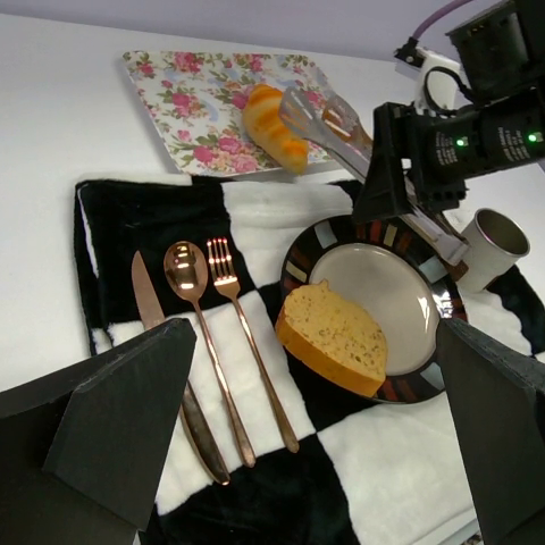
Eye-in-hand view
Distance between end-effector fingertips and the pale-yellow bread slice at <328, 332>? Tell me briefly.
It's 25.1 centimeters.
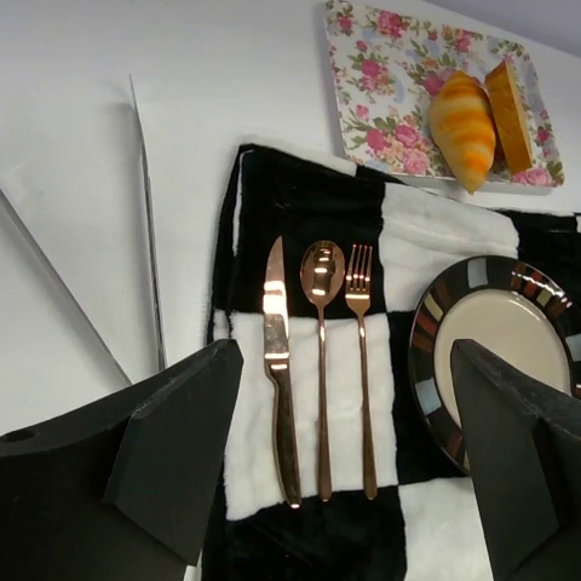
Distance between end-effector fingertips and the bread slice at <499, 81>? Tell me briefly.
It's 44.2 centimeters.
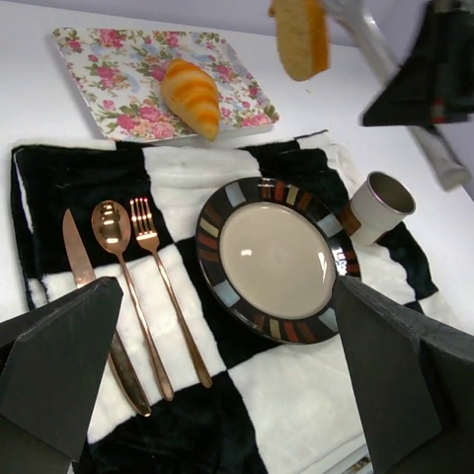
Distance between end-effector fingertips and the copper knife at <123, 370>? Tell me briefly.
It's 24.1 centimeters.
